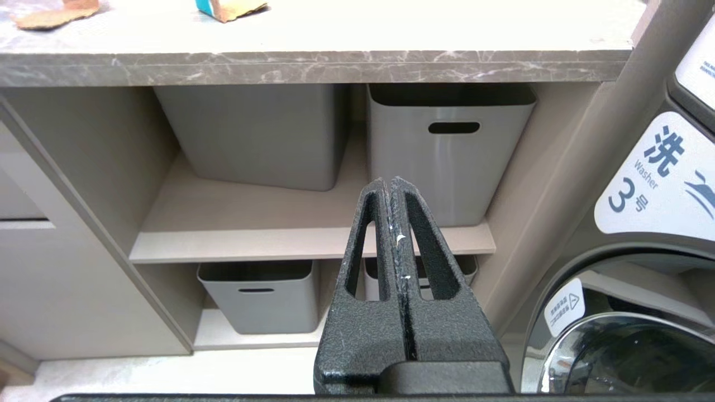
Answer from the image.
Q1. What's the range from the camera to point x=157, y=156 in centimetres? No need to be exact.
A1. 81 centimeters.

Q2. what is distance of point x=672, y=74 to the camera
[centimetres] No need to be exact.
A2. 33 centimeters.

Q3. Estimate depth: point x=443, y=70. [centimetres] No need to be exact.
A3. 38 centimeters.

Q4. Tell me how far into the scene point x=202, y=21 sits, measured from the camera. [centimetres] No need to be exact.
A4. 41 centimeters.

